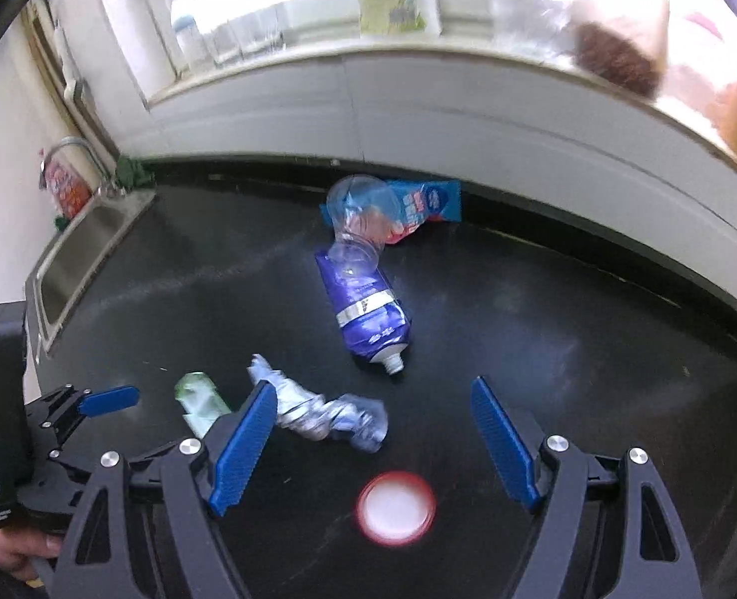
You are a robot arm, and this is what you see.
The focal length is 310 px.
Q: Let me check the distance from the surface at (224, 409) to the red lid seen at (396, 507).
[A] 0.08m
[B] 0.15m
[C] 0.05m
[D] 0.28m
A: B
Q: Let me check the distance from the crumpled silver wrapper seen at (319, 414) to the crushed purple-labelled bottle seen at (366, 307).
[A] 0.25m
[B] 0.09m
[C] 0.05m
[D] 0.15m
A: B
Q: Let me check the distance from the blue packet seen at (423, 205) to the surface at (259, 155).
[A] 0.46m
[B] 0.25m
A: B
Q: Let me check the distance from the surface at (230, 261) to the surface at (362, 506).
[A] 0.54m
[B] 0.08m
[C] 0.28m
[D] 0.15m
A: C
Q: Let me check the distance from the surface at (360, 552) to the surface at (205, 168).
[A] 1.17m
[B] 0.56m
[C] 0.81m
[D] 0.39m
A: B
Q: Is the camera more than 0.1m away from the red lid seen at (396, 507)?
[A] No
[B] Yes
A: B
Q: What depth does the camera see the surface at (362, 506) at?
[A] 0.17m
[B] 0.10m
A: A
Q: Which is closest to the camera between the crumpled silver wrapper seen at (319, 414) and the blue packet seen at (423, 205)?
[A] the blue packet
[B] the crumpled silver wrapper
A: B
